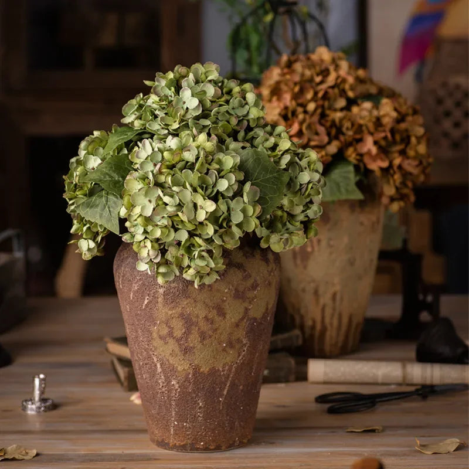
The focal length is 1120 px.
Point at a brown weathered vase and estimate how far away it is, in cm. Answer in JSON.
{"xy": [200, 348], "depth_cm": 134.2}
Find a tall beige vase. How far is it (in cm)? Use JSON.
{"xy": [332, 278], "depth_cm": 175.5}
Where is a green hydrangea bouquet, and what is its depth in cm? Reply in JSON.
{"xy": [193, 178], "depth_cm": 126.2}
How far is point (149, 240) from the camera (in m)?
1.29
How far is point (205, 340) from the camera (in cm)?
134.1
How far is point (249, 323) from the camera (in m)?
1.35
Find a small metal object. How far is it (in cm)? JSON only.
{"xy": [38, 397], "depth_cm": 154.3}
